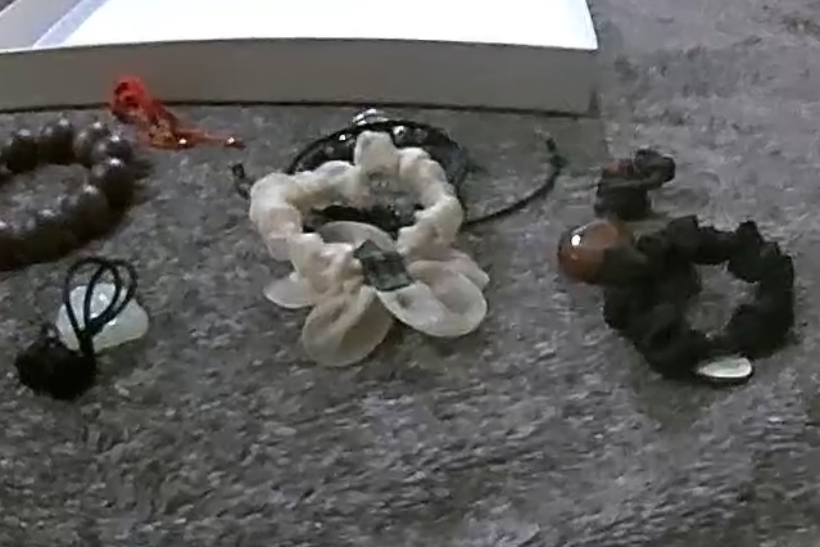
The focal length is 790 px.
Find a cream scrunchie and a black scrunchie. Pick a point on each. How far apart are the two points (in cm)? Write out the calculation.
Cream scrunchie: at (439, 299), depth ≈ 25.0 cm
Black scrunchie: at (653, 276), depth ≈ 25.9 cm
Gap in the image plane ≈ 7.0 cm
Depth gap = 25.9 − 25.0 = 0.9 cm
Total distance = √(gap in the image plane² + depth gap²) = √(7.0² + 0.9²) = 7.1 cm
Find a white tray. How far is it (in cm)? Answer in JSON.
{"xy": [297, 9], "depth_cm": 44.4}
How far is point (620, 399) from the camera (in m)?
0.233
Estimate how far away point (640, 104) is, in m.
0.380
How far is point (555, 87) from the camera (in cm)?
35.3
